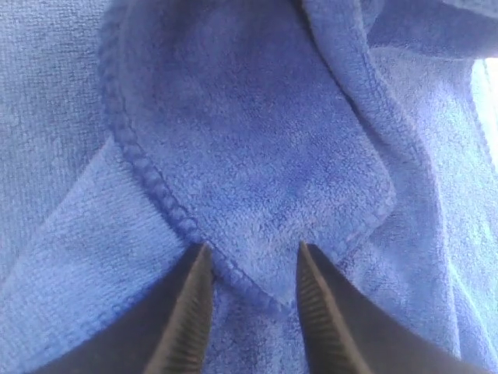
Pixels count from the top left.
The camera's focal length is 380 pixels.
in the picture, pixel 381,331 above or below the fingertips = below
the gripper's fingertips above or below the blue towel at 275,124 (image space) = below
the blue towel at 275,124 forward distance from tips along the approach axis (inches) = 2.1
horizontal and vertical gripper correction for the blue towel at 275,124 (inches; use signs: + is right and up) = 0.4, 1.3
